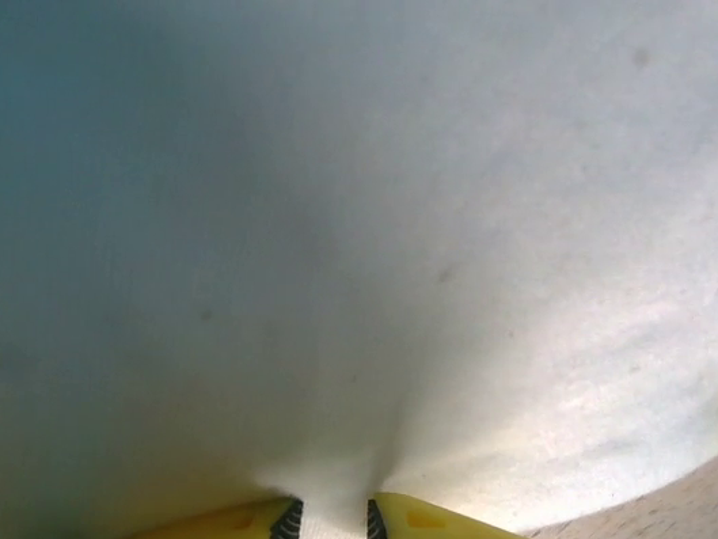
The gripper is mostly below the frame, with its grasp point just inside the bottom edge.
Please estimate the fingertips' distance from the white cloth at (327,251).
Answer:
Approx. 0.051 meters.
